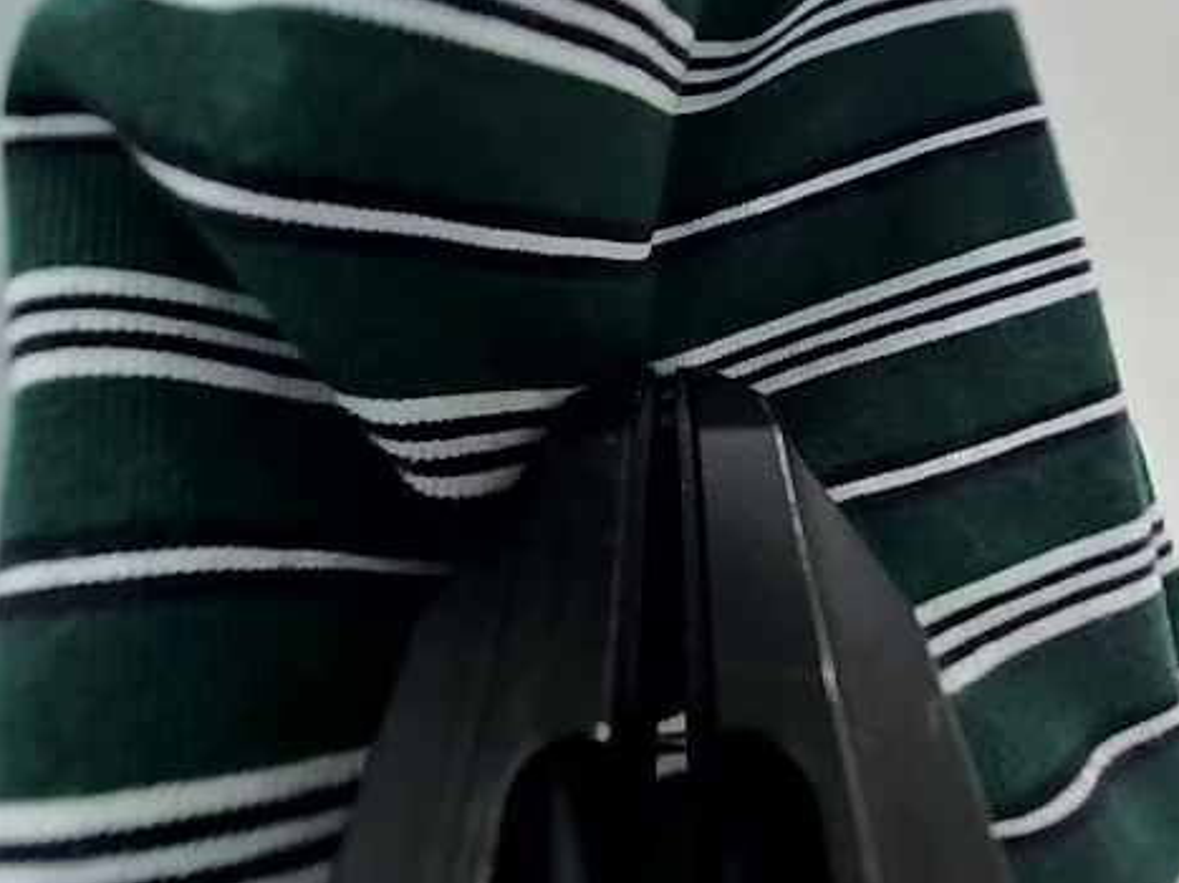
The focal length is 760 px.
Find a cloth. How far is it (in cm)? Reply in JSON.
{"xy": [498, 51], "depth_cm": 7.4}
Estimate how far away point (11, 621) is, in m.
0.068
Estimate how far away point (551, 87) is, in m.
0.077
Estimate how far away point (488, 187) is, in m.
0.075
